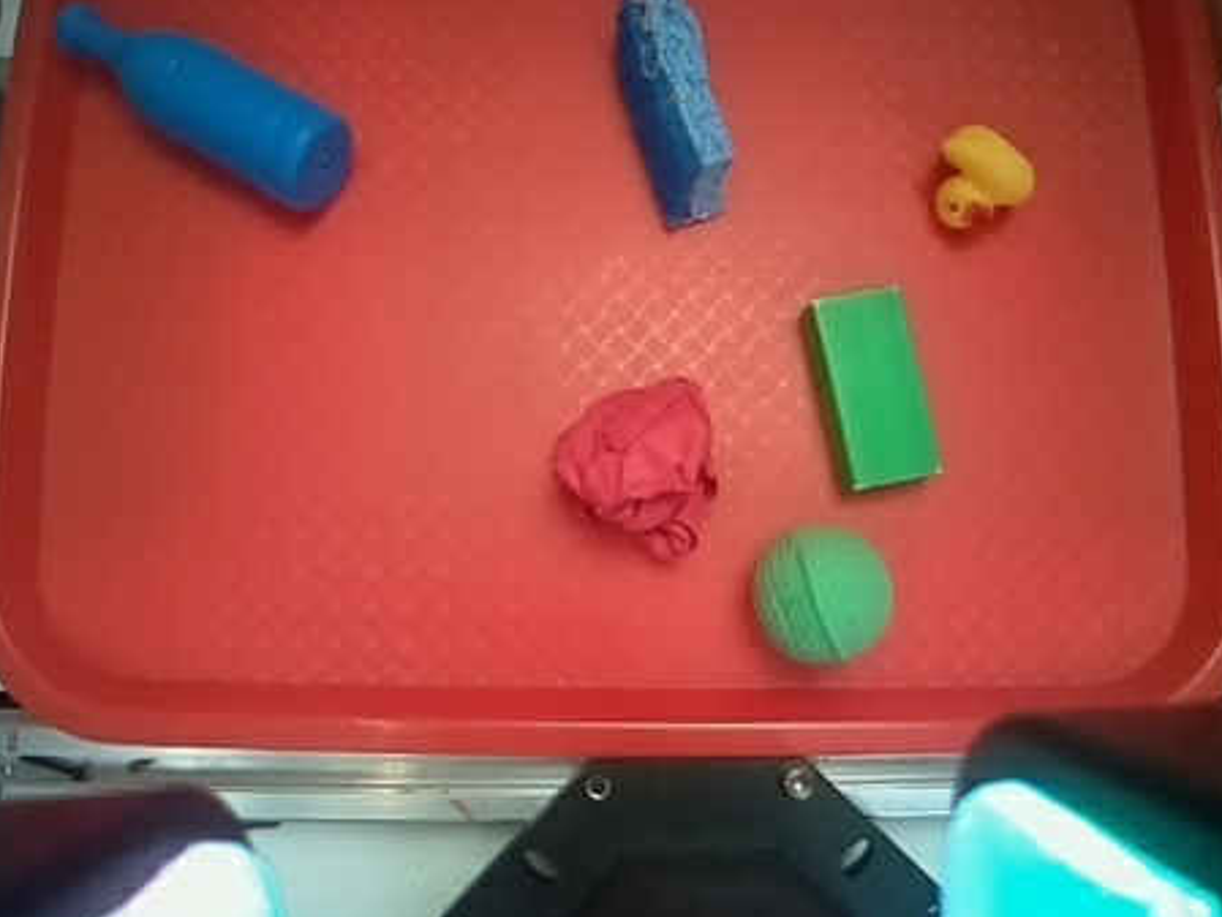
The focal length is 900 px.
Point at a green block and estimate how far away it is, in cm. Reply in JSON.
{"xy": [872, 387], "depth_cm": 27.2}
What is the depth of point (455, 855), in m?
0.276
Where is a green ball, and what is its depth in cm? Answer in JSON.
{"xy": [820, 594], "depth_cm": 24.3}
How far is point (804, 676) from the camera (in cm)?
27.7
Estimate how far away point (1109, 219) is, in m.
0.294
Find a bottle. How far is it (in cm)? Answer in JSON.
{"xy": [202, 104], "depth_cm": 26.9}
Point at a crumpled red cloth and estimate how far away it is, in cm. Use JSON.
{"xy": [635, 466], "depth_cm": 24.4}
